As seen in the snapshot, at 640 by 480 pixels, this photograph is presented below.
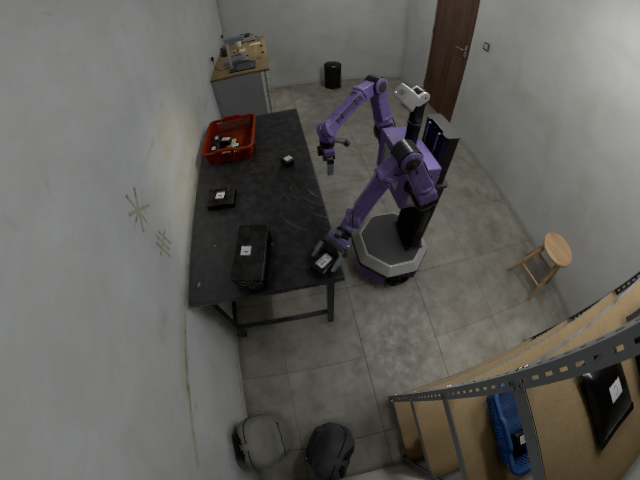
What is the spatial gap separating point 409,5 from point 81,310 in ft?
14.855

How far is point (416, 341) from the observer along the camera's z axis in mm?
1645

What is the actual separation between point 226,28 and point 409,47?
2585mm

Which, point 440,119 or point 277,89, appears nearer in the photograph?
point 440,119

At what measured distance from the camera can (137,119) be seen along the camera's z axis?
812mm

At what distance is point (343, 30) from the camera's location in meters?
3.033

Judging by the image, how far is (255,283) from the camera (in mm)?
1027

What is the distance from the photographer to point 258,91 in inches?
87.01

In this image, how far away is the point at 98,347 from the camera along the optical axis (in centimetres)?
46.9

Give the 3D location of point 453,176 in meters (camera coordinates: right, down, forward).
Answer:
(1.332, -0.634, 2.470)

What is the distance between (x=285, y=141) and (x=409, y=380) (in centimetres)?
168.9

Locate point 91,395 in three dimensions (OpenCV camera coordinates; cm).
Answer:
(-50.5, 34.4, 38.7)

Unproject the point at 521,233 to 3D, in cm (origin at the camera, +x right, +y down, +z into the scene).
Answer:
(186.8, -6.0, 207.0)

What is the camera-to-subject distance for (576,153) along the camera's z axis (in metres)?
1.318

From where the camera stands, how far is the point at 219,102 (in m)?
2.201

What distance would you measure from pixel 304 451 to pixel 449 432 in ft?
2.823

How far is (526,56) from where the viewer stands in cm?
144.8

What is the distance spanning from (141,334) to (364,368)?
4.325ft

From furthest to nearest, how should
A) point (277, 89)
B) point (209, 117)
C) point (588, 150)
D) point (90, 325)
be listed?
point (277, 89) > point (209, 117) > point (588, 150) > point (90, 325)

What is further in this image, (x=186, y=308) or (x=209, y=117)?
(x=209, y=117)

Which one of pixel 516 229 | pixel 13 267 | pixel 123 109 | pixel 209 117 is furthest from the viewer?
pixel 516 229

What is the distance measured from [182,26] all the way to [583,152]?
291.7cm

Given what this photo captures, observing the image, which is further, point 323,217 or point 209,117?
point 209,117
